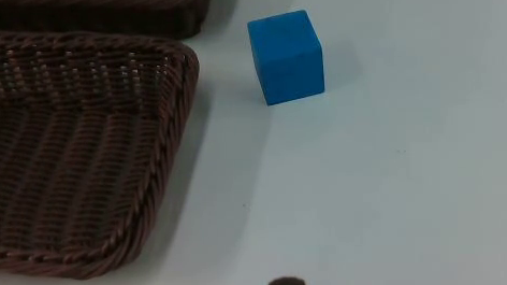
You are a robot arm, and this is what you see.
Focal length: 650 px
Question: Is the blue cube small enough across to fit a 1in opening?
Answer: no

Question: What's the depth of the blue cube in this frame?
Answer: 19.3in

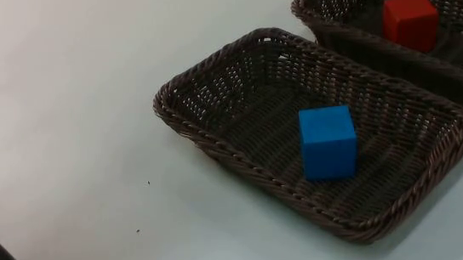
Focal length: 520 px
Question: What's the depth of the blue cube at x=328, y=142 in this frame?
Answer: 18.8in

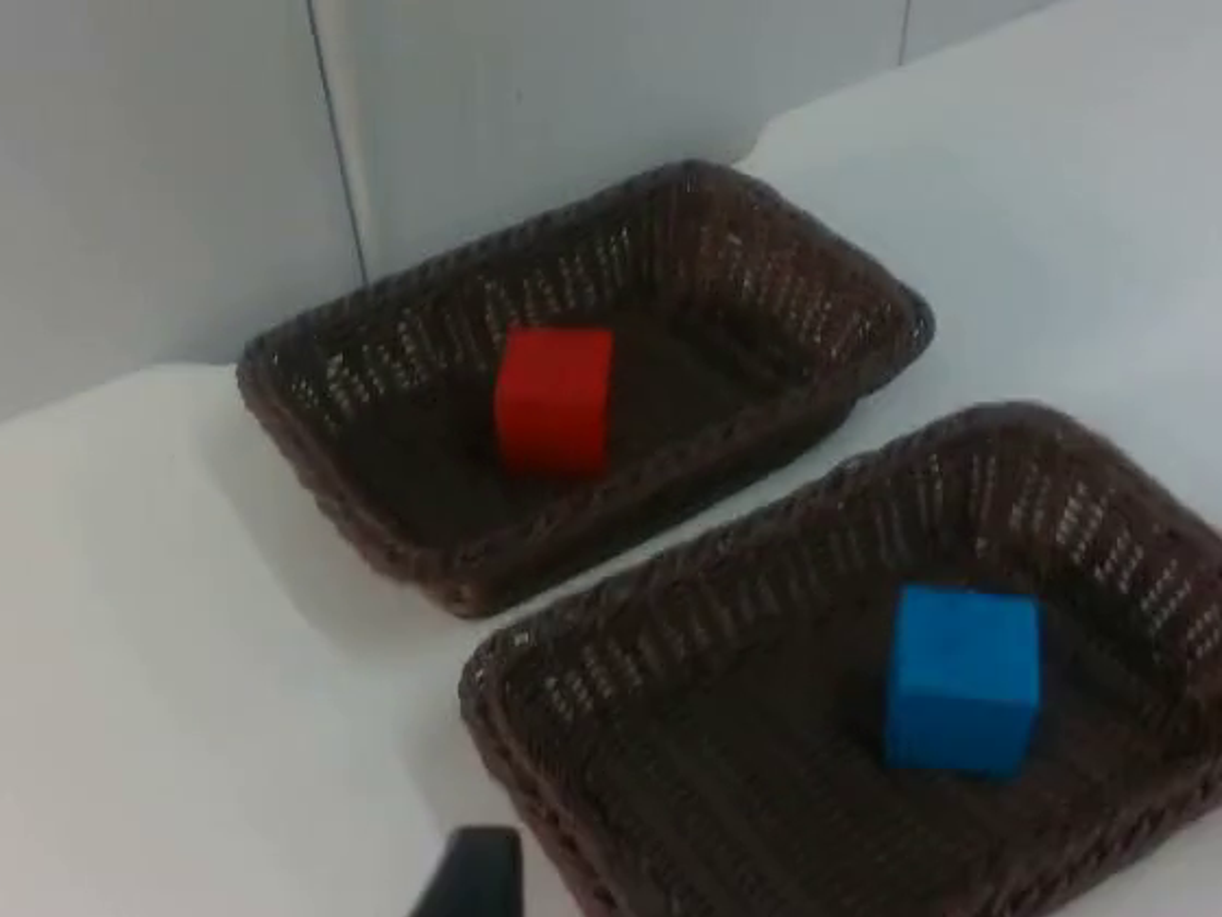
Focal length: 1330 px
Question: What's the depth of the red cube at x=553, y=400 in this frame?
Answer: 23.4in

